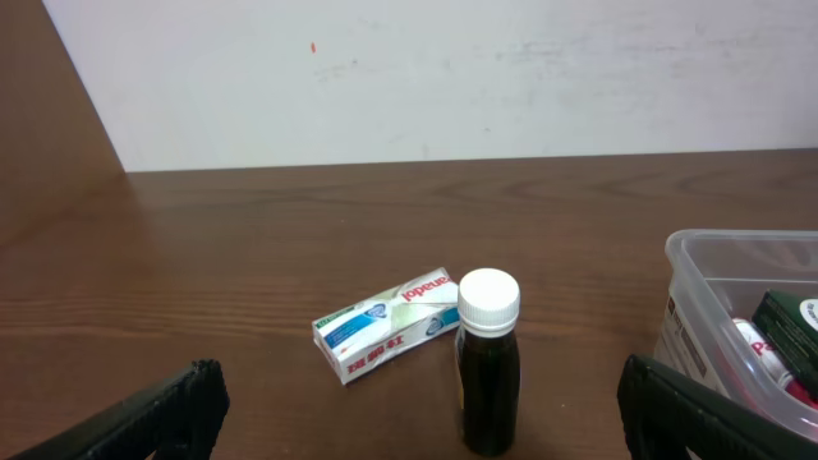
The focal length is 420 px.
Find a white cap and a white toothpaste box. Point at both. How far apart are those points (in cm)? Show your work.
White cap: at (490, 289), depth ≈ 19.7 cm
White toothpaste box: at (371, 331), depth ≈ 28.8 cm
Offset in the image plane ≈ 7.8 cm
Depth offset = 28.8 - 19.7 = 9.1 cm
Total distance = √(offset in the image plane² + depth offset²) = √(7.8² + 9.1²) = 12.0 cm
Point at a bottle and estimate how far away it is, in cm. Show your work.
Location: (487, 355)
Edge pixels: (456, 362), (519, 362)
Span in pixels = 519 - 456 = 63 px
Real span ≈ 3.1 cm
Distance from the camera = focal length × real span / span in pixels = 420 × 3.1 / 63 = 20.7 cm
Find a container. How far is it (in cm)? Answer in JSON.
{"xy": [731, 263], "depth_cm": 24.8}
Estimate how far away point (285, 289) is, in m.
0.390
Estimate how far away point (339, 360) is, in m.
0.272
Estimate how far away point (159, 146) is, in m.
0.659
